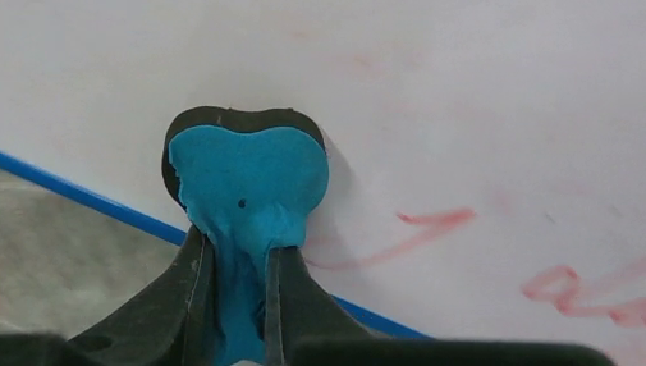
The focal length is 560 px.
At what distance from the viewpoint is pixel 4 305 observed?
0.817 feet

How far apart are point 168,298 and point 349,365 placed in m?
0.067

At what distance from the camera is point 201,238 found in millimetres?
129

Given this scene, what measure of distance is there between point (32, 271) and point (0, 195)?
39mm

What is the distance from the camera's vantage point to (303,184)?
0.410ft

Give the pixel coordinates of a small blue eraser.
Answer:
[248,187]

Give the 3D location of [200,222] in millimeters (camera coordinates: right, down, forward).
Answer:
(-28, 9, 122)

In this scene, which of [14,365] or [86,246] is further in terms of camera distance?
[86,246]

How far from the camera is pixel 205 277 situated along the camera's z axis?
0.352 ft

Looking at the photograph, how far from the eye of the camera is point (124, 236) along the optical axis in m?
0.258

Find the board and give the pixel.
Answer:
(434, 33)

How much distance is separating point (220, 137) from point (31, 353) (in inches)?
3.40

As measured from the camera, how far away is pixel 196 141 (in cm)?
11.8

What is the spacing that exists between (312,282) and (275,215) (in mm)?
24

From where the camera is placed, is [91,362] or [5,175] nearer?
[91,362]

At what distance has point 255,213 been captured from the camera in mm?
124

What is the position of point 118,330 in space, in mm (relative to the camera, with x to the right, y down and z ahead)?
(-30, 22, 79)

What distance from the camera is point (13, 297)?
25.0cm
